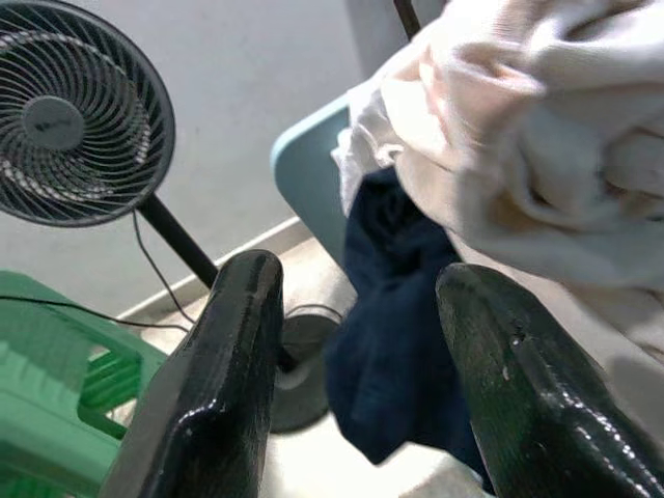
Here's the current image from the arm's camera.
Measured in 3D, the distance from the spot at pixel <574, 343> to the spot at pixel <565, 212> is 4.6 cm.
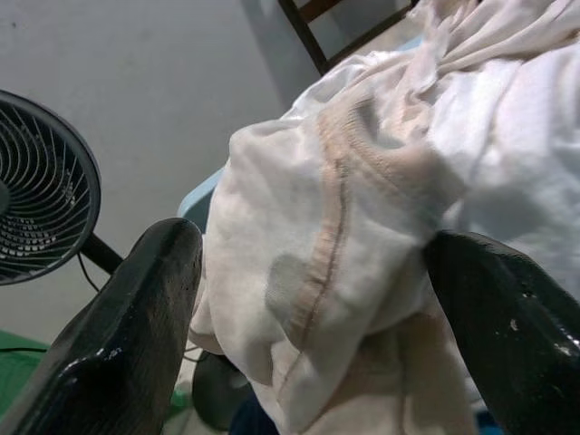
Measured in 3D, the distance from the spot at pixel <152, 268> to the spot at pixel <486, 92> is 14.2 cm.
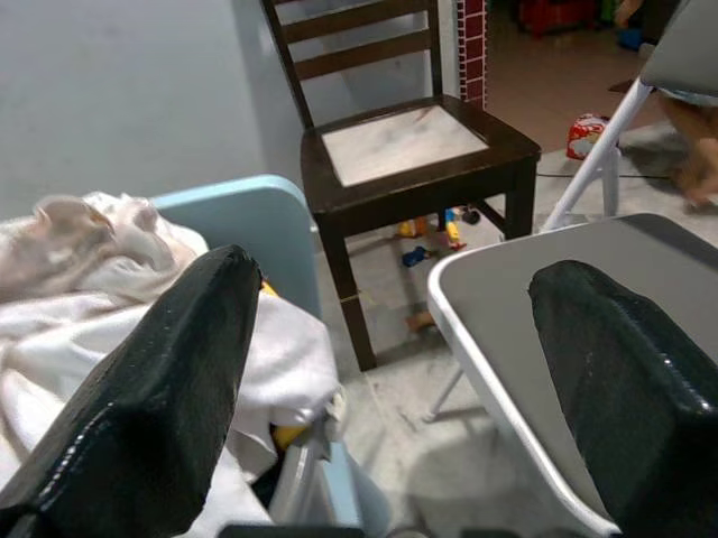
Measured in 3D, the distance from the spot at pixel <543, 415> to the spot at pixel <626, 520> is 37.1 cm.
